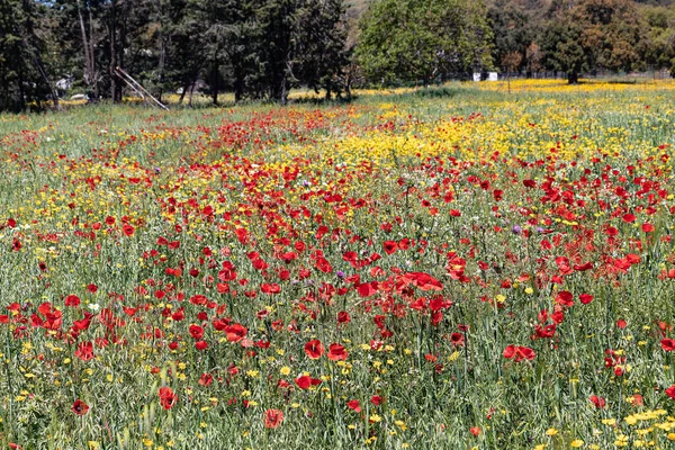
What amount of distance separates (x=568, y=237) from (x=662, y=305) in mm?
1446

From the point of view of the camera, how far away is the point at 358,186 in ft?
24.1

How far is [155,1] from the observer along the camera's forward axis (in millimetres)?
37000

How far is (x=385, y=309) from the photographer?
3.26 metres

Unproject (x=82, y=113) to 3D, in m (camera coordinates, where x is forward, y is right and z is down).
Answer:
(25.44, -10.75, -4.72)

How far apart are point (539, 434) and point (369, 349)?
2.70 ft

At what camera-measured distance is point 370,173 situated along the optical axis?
7914 millimetres

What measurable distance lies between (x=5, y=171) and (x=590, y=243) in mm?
9804

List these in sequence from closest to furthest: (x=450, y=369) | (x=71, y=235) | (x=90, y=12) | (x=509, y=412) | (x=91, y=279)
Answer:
(x=509, y=412)
(x=450, y=369)
(x=91, y=279)
(x=71, y=235)
(x=90, y=12)

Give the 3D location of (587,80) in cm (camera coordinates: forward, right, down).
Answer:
(6831, 2836, -1638)

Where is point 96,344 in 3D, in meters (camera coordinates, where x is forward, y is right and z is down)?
(3.22, -1.29, 0.64)

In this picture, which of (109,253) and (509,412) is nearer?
(509,412)

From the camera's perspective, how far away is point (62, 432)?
262 cm

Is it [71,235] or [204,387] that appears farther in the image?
[71,235]

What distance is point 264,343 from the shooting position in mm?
2850

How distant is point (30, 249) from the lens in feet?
17.7

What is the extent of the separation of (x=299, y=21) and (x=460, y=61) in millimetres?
10778

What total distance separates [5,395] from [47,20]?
4981 cm

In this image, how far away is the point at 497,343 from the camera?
3.06 metres

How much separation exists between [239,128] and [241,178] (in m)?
6.01

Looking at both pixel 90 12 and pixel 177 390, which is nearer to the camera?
pixel 177 390

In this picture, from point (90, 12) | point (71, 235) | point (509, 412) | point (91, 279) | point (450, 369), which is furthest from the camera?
point (90, 12)

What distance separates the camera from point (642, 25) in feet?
249
